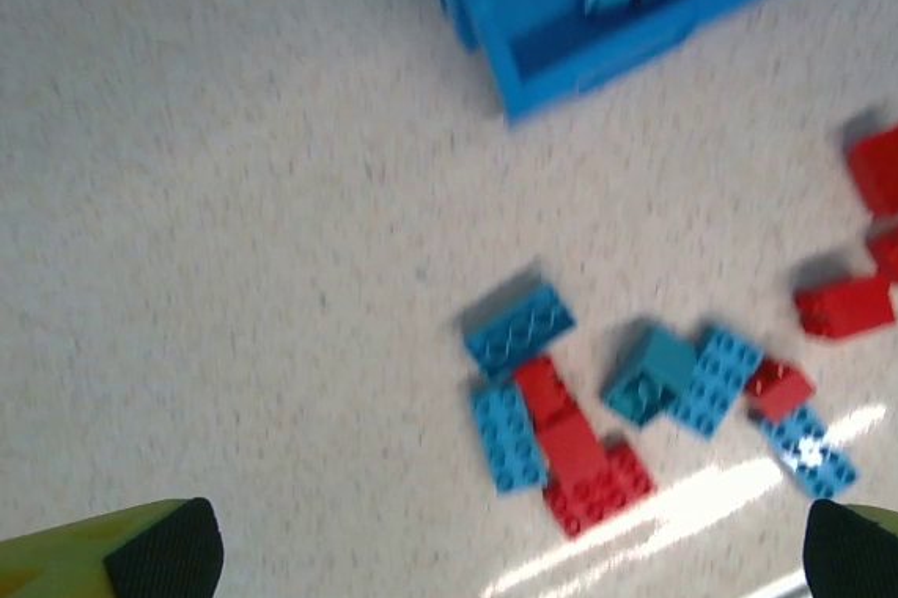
### Is the light blue lego located at x=728, y=359 small enough across to fit between gripper fingers set to 0.065 meters? (yes/no)
Yes.

### Image-space vertical direction needed to move the light blue lego located at x=728, y=359 onto the red lego located at x=889, y=170: up or down?
Up.

### If the robot picked up the red lego located at x=889, y=170, which horizontal direction would it need to carry it to reach the light blue lego located at x=728, y=359?
Left.

